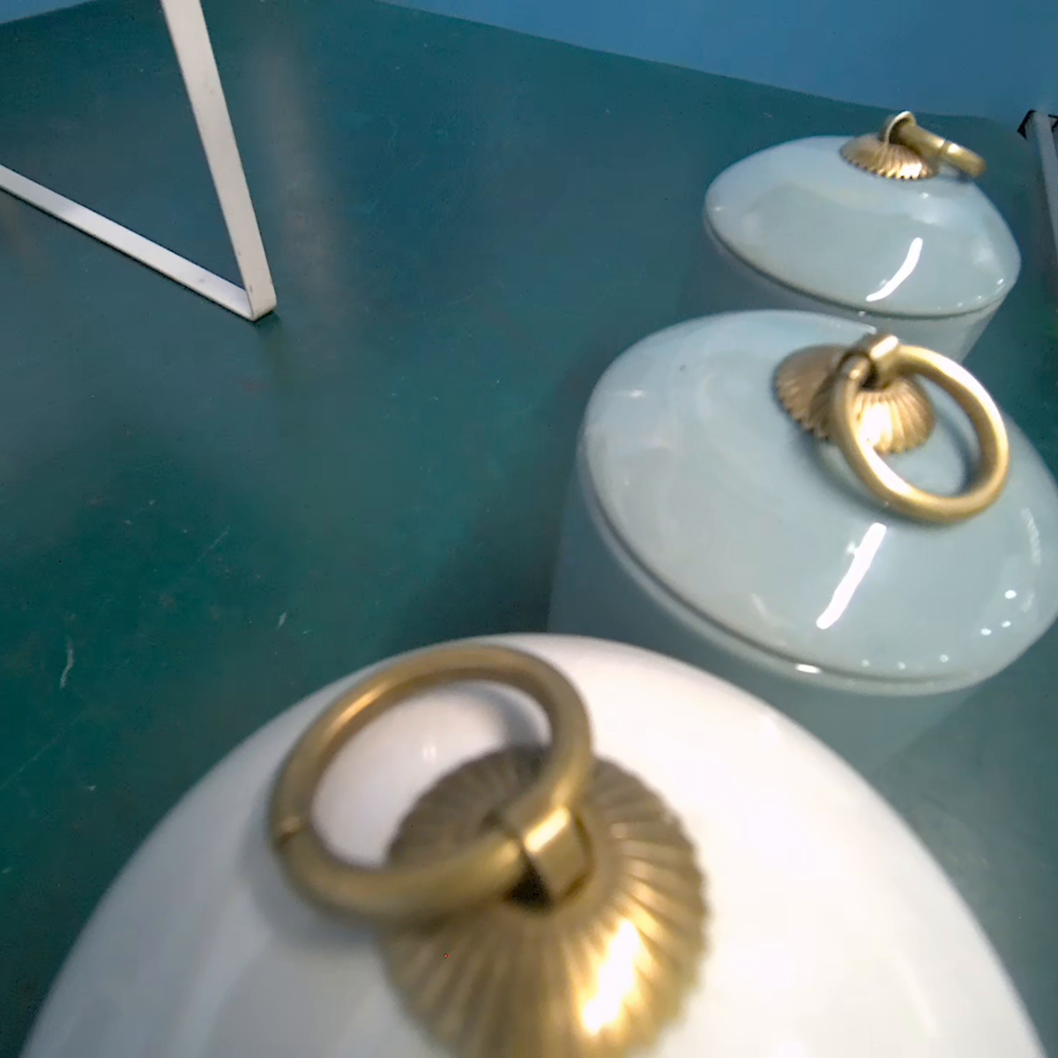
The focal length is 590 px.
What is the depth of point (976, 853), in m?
0.137
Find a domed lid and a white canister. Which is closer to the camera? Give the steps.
Domed lid: at (860, 222), depth ≈ 12.8 cm
White canister: at (794, 935), depth ≈ 5.0 cm
Compare the depths: 5.0 < 12.8
Answer: white canister
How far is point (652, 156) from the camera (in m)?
0.340
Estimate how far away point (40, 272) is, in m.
0.232
